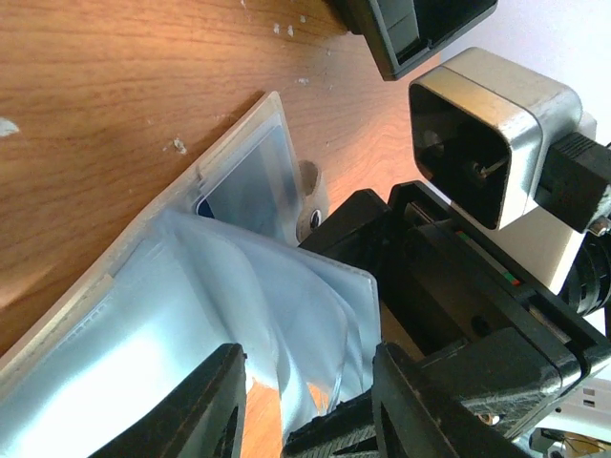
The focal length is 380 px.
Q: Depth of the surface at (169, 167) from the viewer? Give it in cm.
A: 11.4 centimeters
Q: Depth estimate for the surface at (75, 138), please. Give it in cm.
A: 8.6 centimeters
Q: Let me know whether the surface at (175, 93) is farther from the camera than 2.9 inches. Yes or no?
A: yes
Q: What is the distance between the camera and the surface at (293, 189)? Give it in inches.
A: 7.3 inches
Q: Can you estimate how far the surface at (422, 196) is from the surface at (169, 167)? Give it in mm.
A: 109 millimeters
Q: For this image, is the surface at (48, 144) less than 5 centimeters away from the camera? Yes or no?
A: no
